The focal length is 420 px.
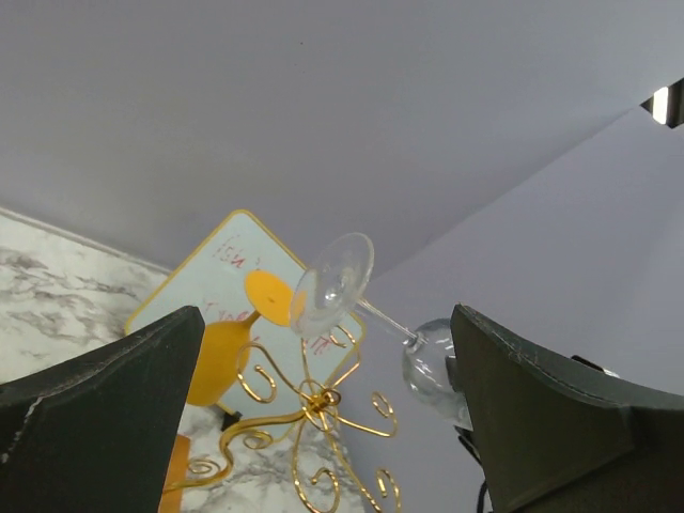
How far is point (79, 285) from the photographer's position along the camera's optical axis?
656 mm

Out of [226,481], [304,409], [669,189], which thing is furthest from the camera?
[669,189]

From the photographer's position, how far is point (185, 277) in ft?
2.231

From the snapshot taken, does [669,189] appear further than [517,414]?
Yes

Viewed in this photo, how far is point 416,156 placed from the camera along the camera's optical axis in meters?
0.803

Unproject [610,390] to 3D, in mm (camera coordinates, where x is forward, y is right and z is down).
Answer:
(74, 48, 23)

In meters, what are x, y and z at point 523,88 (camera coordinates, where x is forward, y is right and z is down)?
(0.740, 0.316, -0.309)

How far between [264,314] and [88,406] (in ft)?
1.141

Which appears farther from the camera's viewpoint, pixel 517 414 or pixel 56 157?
pixel 56 157

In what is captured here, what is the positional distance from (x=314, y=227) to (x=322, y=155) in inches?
7.60

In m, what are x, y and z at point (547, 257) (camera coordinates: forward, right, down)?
(0.887, 0.431, -0.010)

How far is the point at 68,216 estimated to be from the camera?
68.3cm

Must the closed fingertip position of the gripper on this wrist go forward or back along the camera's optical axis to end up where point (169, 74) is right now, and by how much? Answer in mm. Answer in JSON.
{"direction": "forward", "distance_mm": 402}

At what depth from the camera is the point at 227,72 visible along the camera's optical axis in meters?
0.571

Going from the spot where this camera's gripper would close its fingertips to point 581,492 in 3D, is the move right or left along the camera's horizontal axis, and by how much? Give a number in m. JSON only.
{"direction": "right", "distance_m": 0.047}

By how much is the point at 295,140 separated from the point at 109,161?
286 millimetres

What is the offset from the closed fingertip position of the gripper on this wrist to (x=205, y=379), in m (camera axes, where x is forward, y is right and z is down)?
(0.324, -0.152, 0.115)

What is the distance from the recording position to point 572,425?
71 mm

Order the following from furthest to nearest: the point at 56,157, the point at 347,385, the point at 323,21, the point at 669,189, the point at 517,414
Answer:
the point at 347,385 > the point at 669,189 > the point at 56,157 > the point at 323,21 > the point at 517,414

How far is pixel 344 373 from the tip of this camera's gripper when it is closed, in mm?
982

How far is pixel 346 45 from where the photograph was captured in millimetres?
584

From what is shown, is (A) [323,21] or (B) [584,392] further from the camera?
(A) [323,21]

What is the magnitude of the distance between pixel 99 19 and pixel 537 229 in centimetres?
85.7

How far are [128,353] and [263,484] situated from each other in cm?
72.8

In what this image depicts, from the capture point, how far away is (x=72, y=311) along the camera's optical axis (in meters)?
0.621

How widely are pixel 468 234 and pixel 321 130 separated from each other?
490mm

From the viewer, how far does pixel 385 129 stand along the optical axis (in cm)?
72.9
